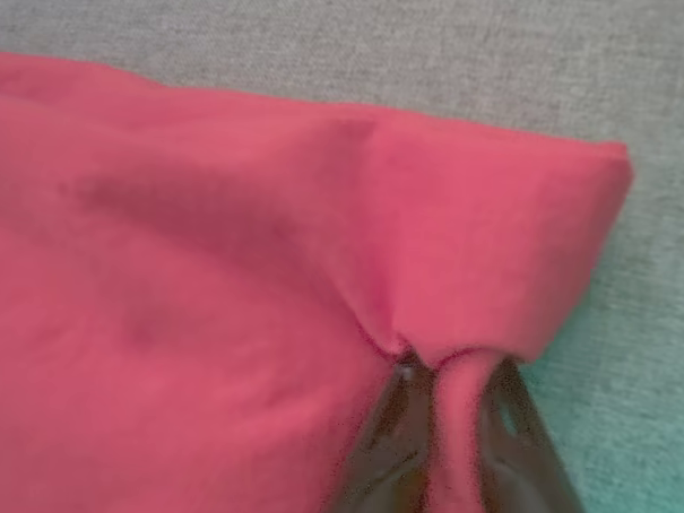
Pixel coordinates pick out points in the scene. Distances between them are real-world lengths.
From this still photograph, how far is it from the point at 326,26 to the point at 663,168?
84 mm

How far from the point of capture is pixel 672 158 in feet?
0.310

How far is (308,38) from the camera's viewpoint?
14.0cm

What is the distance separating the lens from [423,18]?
129 millimetres

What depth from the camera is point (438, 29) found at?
0.126 meters

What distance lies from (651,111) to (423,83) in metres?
0.047

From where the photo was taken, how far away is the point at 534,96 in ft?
0.362

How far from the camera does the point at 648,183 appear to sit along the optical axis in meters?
0.094

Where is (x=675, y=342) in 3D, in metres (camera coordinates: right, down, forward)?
(0.054, 0.014, 0.083)

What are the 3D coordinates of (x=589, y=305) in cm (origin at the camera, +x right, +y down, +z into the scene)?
(4.2, 0.8, 9.0)

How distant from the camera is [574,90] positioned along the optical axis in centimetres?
10.7

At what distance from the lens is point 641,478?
0.254ft

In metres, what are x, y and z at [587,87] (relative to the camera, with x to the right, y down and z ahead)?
(0.048, -0.033, 0.107)

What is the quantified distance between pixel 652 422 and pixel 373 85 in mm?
89

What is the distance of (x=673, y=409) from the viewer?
0.259 ft

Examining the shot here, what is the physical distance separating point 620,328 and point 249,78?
10.2 centimetres

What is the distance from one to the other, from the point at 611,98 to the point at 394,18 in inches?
2.12

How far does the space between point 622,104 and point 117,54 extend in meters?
0.130
